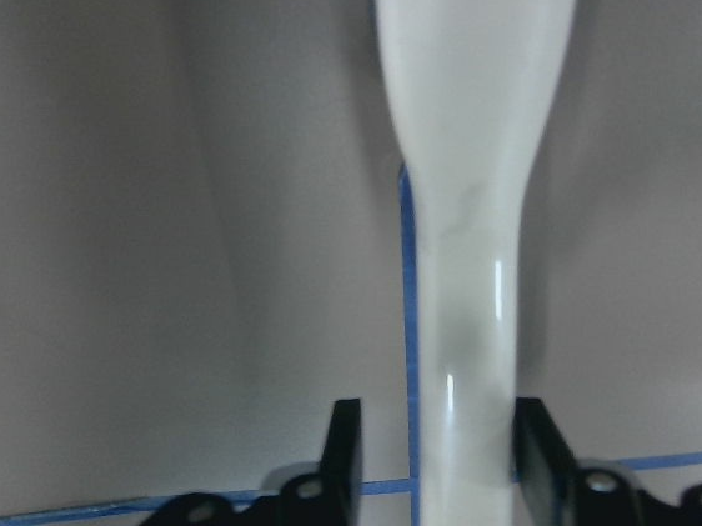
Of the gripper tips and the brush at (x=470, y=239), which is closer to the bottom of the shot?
the gripper tips
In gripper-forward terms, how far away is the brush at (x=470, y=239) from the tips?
1.4 cm
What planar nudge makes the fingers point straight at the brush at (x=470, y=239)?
right: 1.0 cm and up: 5.3 cm
